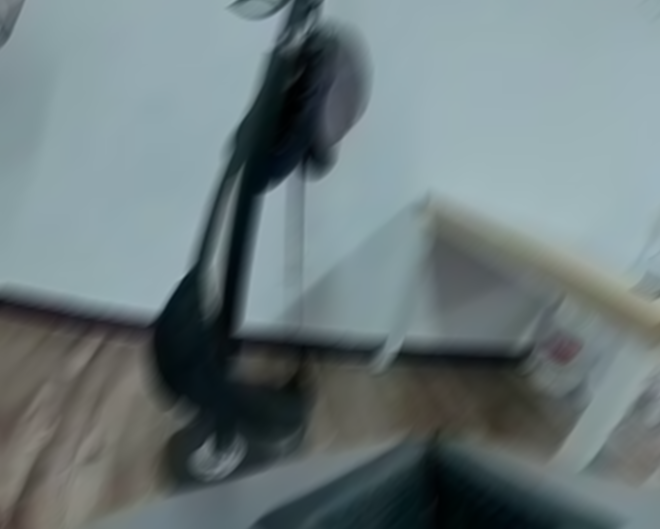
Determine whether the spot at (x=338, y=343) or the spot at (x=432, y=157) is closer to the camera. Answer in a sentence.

Weighing the spot at (x=338, y=343) against the spot at (x=432, y=157) for camera distance, the nearer is the spot at (x=432, y=157).

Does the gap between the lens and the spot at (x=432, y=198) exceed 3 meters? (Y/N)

N

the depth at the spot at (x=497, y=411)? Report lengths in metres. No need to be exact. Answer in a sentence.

The depth of the spot at (x=497, y=411) is 1.3 meters.

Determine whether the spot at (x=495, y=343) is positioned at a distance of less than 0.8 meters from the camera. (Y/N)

N

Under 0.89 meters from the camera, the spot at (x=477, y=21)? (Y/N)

N

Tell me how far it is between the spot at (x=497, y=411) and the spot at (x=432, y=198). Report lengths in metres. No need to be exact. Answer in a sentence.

The real-world distance between the spot at (x=497, y=411) and the spot at (x=432, y=198) is approximately 1.0 meters.

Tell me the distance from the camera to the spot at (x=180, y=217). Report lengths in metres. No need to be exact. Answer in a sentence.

In camera coordinates, the spot at (x=180, y=217) has a depth of 1.3 meters.

